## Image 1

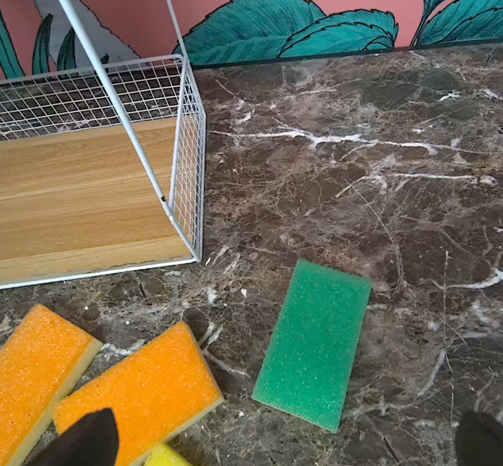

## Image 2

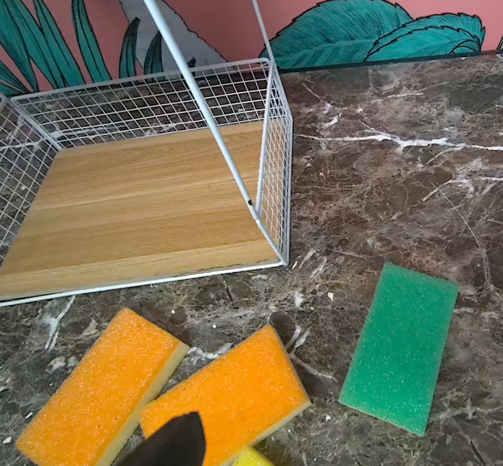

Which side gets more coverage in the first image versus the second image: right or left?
right
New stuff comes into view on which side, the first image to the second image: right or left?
left
